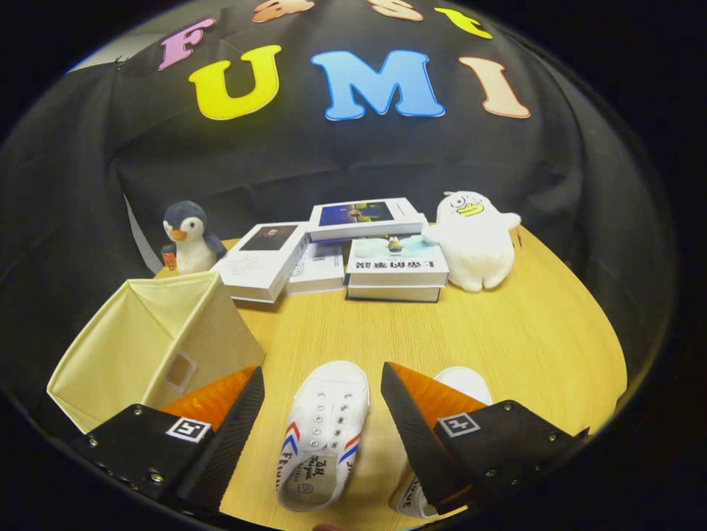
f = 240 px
How far from the camera would you say the cream fabric storage box at pixel (x=151, y=346) is?
11.1 inches
Find the depth of the surface at (x=524, y=220).
27.2 inches
dist the surface at (x=191, y=304) to the cream fabric storage box at pixel (x=151, y=346)?
6.7 inches
Distance of the surface at (x=191, y=304) from the lens?
10.0 inches
Work out how far the surface at (x=264, y=220) is from the camera's viewpoint.
30.9 inches
ok so the surface at (x=311, y=316) and the surface at (x=228, y=364), which one is further away from the camera in this shot
the surface at (x=311, y=316)
Which has the larger distance to the camera, the surface at (x=419, y=369) or the surface at (x=225, y=445)?
the surface at (x=419, y=369)
